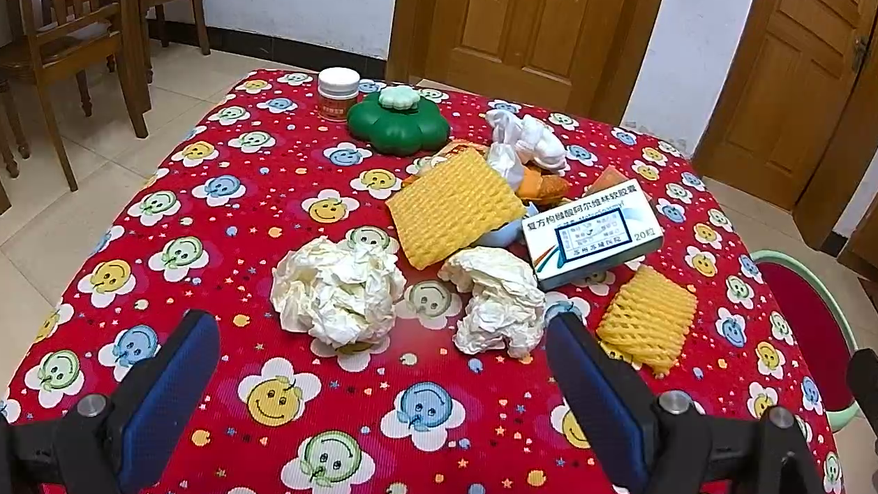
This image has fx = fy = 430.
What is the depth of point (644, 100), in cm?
139.1
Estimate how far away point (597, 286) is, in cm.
26.8
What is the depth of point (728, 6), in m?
1.05
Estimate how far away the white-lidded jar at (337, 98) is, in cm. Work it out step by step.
Physical size ≈ 5.3 cm
Edges: (337, 120), (339, 67)
Size in pixels = √((339 - 337)² + (120 - 67)²) = 53 px
Depth = focal length × physical size / size in pixels = 430 × 5.3 / 53 = 43.0 cm
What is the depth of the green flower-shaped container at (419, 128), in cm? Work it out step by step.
Physical size ≈ 9.4 cm
Edges: (347, 120), (449, 131)
Size in pixels = √((449 - 347)² + (131 - 120)²) = 103 px
Depth = focal length × physical size / size in pixels = 430 × 9.4 / 103 = 39.2 cm
